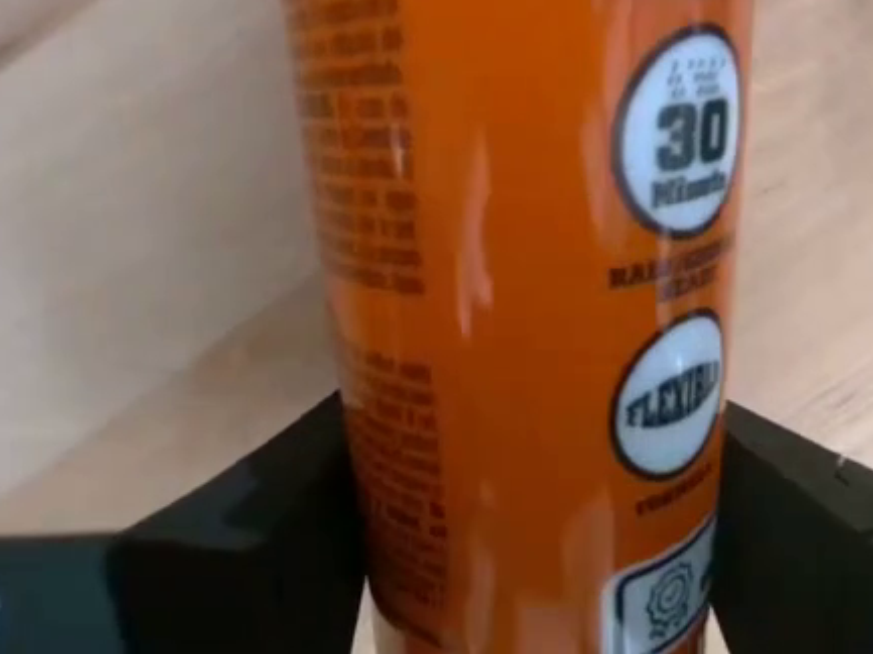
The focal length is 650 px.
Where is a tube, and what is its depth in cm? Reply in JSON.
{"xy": [523, 59], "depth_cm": 5.7}
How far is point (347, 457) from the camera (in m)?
0.080
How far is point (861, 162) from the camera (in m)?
0.111
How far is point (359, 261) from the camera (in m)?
0.068
